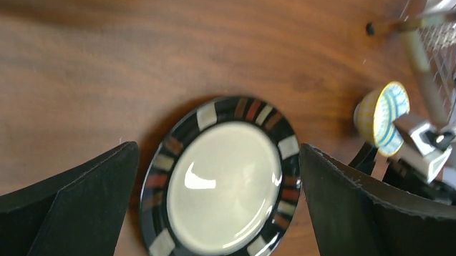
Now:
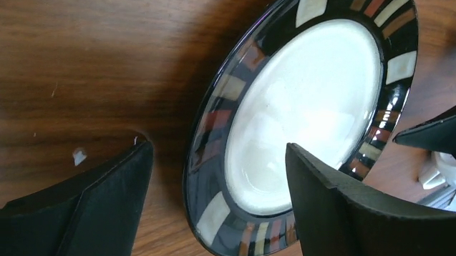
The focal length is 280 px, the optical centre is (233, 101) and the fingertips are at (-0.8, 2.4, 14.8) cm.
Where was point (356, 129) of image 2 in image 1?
[270, 191]
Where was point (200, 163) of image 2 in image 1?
[149, 206]
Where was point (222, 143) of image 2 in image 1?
[164, 195]
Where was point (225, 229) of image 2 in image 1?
out of view
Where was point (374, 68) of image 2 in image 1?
[270, 148]
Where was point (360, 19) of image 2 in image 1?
[246, 121]
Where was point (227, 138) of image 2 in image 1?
[166, 192]
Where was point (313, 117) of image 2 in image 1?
[231, 183]
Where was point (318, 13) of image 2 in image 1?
[213, 121]
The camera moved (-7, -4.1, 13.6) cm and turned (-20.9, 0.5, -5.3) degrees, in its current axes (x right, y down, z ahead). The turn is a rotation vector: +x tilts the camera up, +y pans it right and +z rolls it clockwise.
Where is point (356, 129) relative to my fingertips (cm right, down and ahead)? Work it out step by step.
Match in image 1: (270, 191)
Lens distortion: small
With the camera's turn undone = (270, 191) rotated by (20.9, -0.5, 5.3) degrees = (262, 89)
Parallax in x = 262 − 356 = -94 px
Pixels from centre = 262 − 233 = 29 px
Depth = (focal length × move right − pixels from centre × move ahead) / parallax = (280 × (-7) − 29 × 13.6) / (-94) = (-1960 − 394.4) / (-94) = -2354.4 / (-94) = 25.0 cm
Right of the camera = (x − centre x) × depth / focal length = (356 − 233) × 25.0 / 280 = 11.0 cm
Down from the camera = (y − centre y) × depth / focal length = (129 − 101) × 25.0 / 280 = 2.5 cm
Offset = (right, down, depth) − fingertips = (11.0, 2.5, 25.0) − (-0.8, 2.4, 14.8) = (11.8, 0.1, 10.2) cm
Would the fingertips close on that exact spot? no
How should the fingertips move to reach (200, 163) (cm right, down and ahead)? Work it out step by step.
Match in image 1: (149, 206)
Lens distortion: small
With the camera's turn undone = (149, 206) rotated by (20.9, -0.5, 5.3) degrees = (147, 92)
Parallax in y = 92 − 163 = -71 px
Pixels from centre = 92 − 101 = -9 px
Depth = (focal length × move down − pixels from centre × move ahead) / parallax = (280 × (-4.1) − (-9) × 13.6) / (-71) = (-1148 − (-122.4)) / (-71) = -1025.6 / (-71) = 14.4 cm
Right of the camera = (x − centre x) × depth / focal length = (200 − 233) × 14.4 / 280 = -1.7 cm
Down from the camera = (y − centre y) × depth / focal length = (163 − 101) × 14.4 / 280 = 3.2 cm
Offset = (right, down, depth) − fingertips = (-1.7, 3.2, 14.4) − (-0.8, 2.4, 14.8) = (-0.9, 0.8, -0.4) cm
Would the fingertips close on that exact spot? yes
